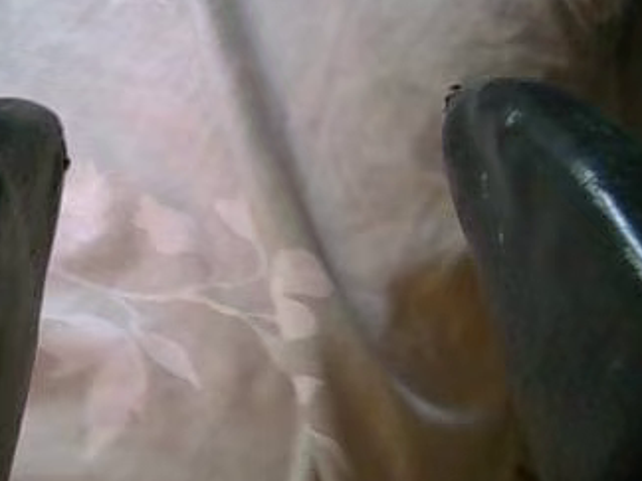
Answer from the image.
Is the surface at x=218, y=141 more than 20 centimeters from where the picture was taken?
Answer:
Yes.
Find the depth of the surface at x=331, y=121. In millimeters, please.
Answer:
295 millimeters.
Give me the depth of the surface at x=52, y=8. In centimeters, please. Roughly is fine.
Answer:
36 centimeters.
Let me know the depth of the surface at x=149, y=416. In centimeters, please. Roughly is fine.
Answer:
23 centimeters.
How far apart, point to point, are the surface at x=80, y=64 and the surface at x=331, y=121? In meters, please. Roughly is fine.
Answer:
0.12 meters.
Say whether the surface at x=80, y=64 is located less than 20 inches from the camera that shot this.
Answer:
Yes.
